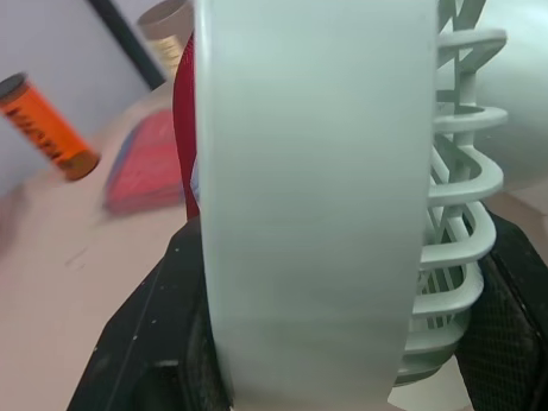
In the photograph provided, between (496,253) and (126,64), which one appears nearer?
(496,253)

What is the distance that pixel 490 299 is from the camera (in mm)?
65

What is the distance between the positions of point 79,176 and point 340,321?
562mm

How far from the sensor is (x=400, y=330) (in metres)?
0.062

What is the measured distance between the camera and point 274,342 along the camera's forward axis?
2.49 inches

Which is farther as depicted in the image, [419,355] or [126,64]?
[126,64]

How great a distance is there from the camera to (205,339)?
0.062 m

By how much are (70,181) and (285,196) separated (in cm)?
59.0

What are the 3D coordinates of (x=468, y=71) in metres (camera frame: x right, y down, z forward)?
(0.029, -0.020, 0.067)

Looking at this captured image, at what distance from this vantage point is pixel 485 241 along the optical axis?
0.062 m

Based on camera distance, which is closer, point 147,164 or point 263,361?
point 263,361

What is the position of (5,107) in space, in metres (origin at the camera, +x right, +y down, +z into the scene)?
(-0.265, -0.098, 0.485)

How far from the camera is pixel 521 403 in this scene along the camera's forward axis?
60 mm

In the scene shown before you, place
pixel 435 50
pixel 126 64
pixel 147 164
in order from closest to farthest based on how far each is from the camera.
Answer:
pixel 435 50 < pixel 147 164 < pixel 126 64

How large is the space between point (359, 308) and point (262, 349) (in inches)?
0.57

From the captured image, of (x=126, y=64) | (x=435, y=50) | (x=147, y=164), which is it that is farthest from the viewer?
(x=126, y=64)

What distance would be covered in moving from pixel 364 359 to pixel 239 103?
0.126 feet

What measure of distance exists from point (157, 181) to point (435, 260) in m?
0.419

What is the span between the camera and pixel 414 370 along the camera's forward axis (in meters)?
0.071

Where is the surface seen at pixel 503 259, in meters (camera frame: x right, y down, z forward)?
(0.033, 0.008, 0.066)

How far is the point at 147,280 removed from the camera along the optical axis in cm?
6.8

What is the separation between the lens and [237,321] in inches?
2.43
